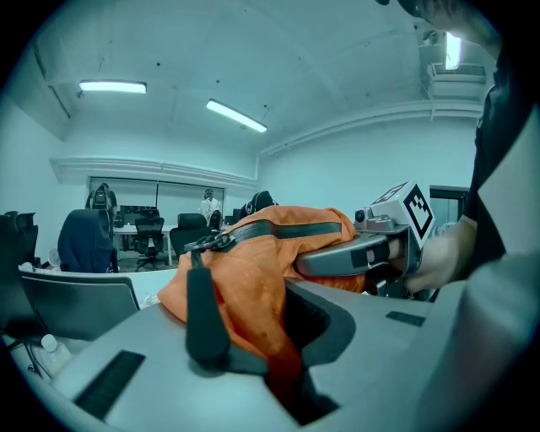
Between the spot at pixel <203, 218> and the spot at pixel <176, 153>, the one lying at greater depth is the spot at pixel <176, 153>.
Between the spot at pixel <260, 198> and the spot at pixel <196, 239>, the one lying at greater depth is the spot at pixel <196, 239>.
Between the spot at pixel <267, 121> and the spot at pixel <331, 120>, the one lying at greater depth is the spot at pixel <267, 121>.
The spot at pixel <189, 140> lies at roughly 8.2 ft from the camera.
Measured in 3D, the distance from the spot at pixel <176, 153> to the spot at pixel <189, 140> is 1.5 ft.
The actual distance between the spot at pixel <331, 120> and the spot at pixel <203, 218> is close to 9.3 ft.
The estimated distance from the spot at pixel <260, 198> to the spot at pixel <196, 239> is 2.9 ft.
